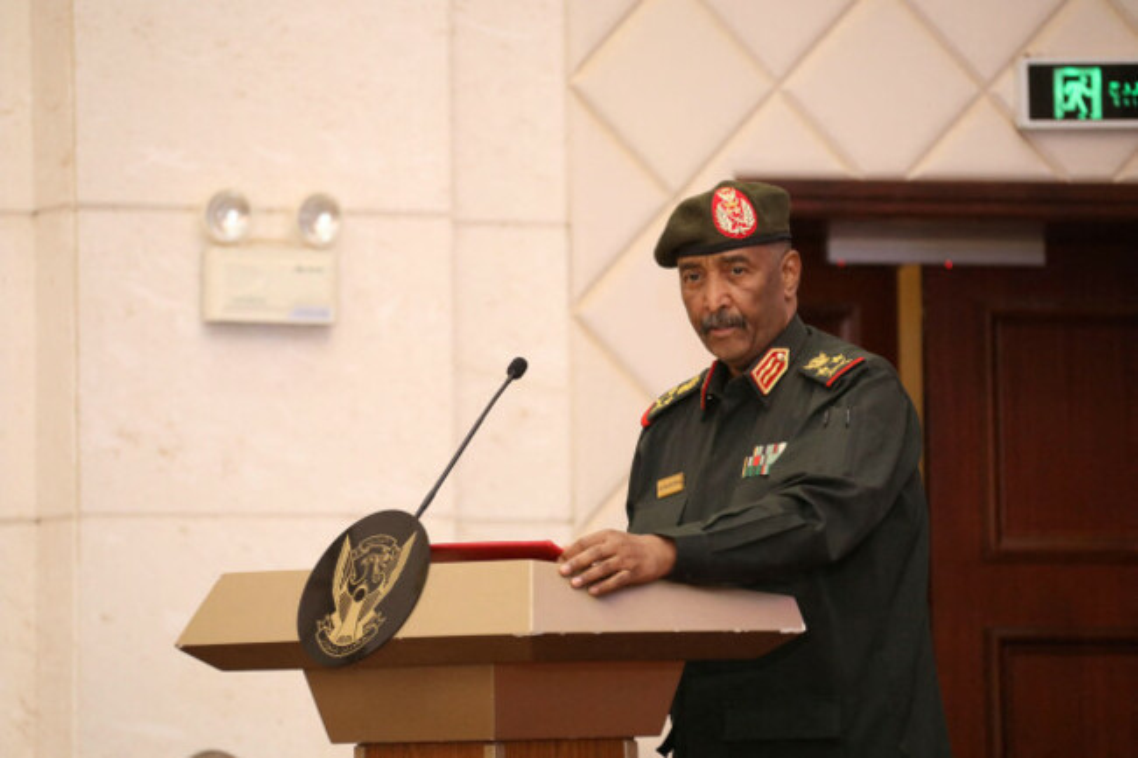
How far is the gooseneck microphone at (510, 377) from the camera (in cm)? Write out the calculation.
Edge pixels: (525, 359), (413, 514)
True size parallel to the image plane: about 28.7 cm
Size in pixels = sqrt((525 - 413)^2 + (514 - 359)^2) = 191 px
Focal length: about 4620 px
Depth = focal length * true size / size in pixels = 4620 * 28.7 / 191 = 694.2 cm
